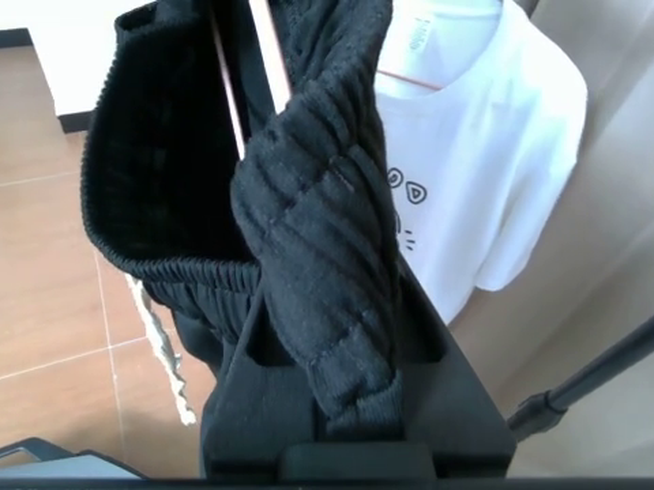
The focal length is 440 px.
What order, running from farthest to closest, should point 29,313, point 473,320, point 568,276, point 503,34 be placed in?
point 29,313 > point 473,320 > point 568,276 > point 503,34

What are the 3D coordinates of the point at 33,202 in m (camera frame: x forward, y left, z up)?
(1.597, 1.130, 0.165)

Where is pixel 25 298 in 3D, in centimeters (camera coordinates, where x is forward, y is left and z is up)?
(135.3, 98.7, -17.6)

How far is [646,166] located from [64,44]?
1.955 m

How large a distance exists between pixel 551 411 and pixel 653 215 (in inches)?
11.44

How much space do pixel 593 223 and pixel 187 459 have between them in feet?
3.579

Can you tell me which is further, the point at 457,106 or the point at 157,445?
the point at 157,445

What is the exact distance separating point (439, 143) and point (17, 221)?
159.1 cm

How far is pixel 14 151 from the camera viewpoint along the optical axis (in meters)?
1.737

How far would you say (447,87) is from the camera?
55.9 cm

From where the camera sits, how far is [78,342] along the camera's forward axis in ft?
4.273

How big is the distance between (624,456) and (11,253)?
1.759m

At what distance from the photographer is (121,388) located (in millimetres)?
1238

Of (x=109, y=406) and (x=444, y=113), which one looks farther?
(x=109, y=406)

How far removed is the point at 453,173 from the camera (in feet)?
2.093

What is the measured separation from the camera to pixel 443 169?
0.639 metres

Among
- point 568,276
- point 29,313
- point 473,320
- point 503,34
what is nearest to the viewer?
point 503,34

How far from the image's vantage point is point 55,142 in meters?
1.816

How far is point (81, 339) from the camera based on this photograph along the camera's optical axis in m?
1.307

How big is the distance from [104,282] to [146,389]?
42.6cm

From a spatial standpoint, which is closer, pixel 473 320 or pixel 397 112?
pixel 397 112

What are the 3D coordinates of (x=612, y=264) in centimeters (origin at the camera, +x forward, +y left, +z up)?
(61.8, -38.8, -2.7)

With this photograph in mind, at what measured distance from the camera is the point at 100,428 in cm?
116.0
